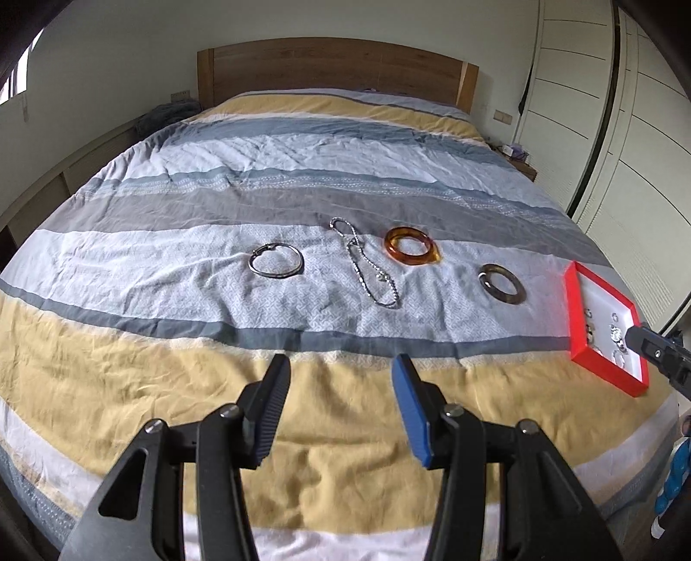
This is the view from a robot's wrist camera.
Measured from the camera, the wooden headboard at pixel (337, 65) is 119.0 centimeters away.
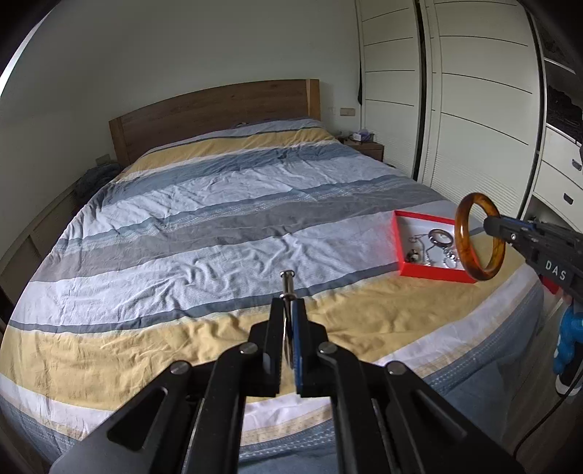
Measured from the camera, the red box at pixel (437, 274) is 38.9 centimeters away.
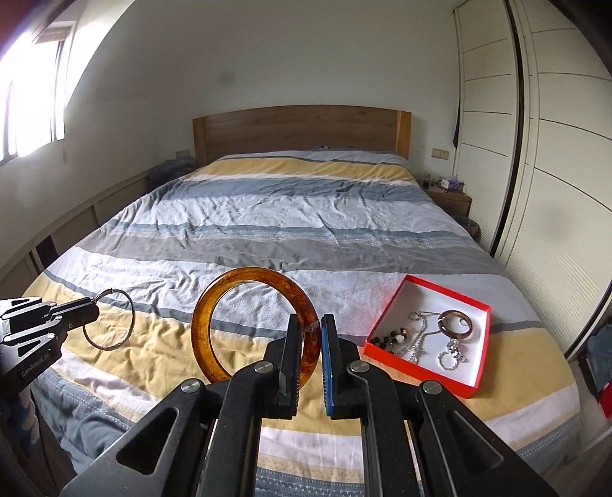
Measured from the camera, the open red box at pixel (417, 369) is 30.2 centimeters away.
